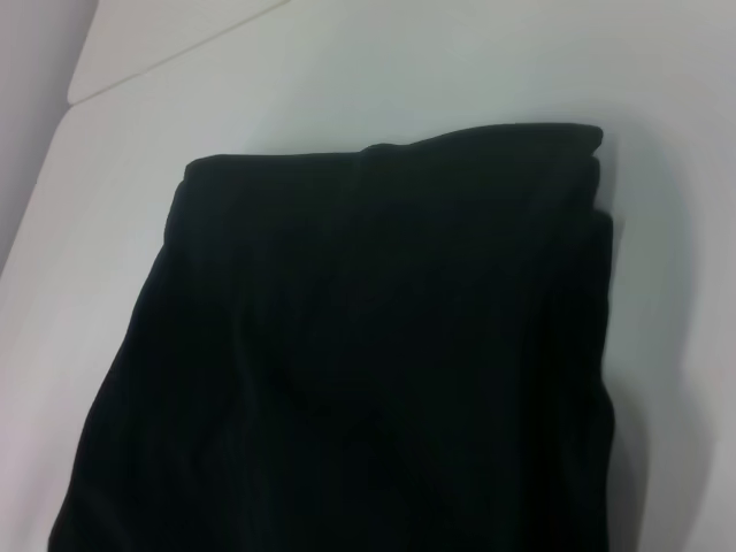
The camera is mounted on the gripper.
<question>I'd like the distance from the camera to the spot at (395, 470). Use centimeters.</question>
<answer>25.0</answer>
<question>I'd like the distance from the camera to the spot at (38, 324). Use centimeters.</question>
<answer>56.0</answer>
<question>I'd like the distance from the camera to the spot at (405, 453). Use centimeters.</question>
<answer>25.0</answer>
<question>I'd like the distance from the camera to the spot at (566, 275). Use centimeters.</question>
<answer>23.4</answer>
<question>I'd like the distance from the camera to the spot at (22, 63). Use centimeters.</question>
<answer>73.2</answer>
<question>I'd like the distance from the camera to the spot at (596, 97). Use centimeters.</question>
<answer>26.0</answer>
